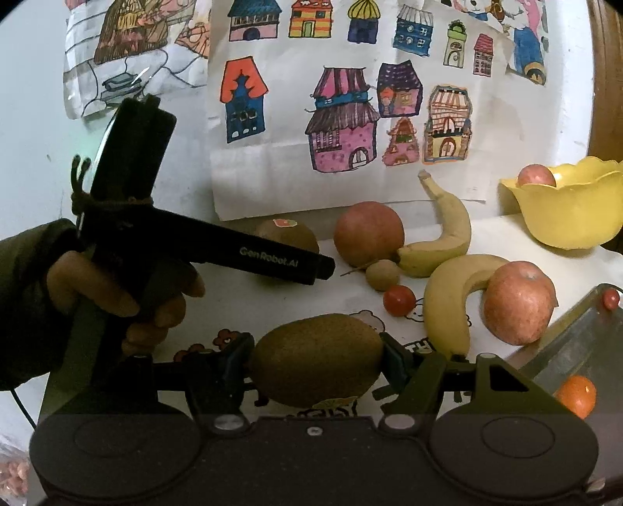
distance from camera to the kiwi seen at (316, 360)? Answer in centimetres. 10.7 centimetres
Please determine how far apart point (293, 149) and the kiwi seen at (316, 360) are. Answer in centimetres. 22.2 centimetres
Which one is more distant from the lens: point (88, 265) or point (348, 135)? Point (348, 135)
Roughly how far is point (449, 159) from point (348, 135) in the actual scene? Answer in centimetres. 14.5 centimetres
As seen in the photo, which lies farther from the camera: point (449, 159) or point (226, 400)? Point (449, 159)
